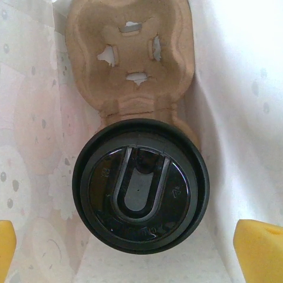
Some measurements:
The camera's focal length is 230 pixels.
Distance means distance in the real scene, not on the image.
**Question:** Based on this photo, what's the distance between pixel (248, 225) and pixel (261, 239)? Tell me briefly.
**Answer:** It's about 0.8cm.

**Question:** Based on this photo, what's the distance between pixel (270, 229) and pixel (256, 275)? Tell me briefly.
**Answer:** It's about 1.7cm.

**Question:** Estimate the distance from the camera to pixel (248, 225). Tell me briefly.
**Answer:** It's 8.7cm away.

**Question:** Tell me how far into the scene pixel (261, 239) sits, measured from the camera. Tell me briefly.
**Answer:** 8.0cm.

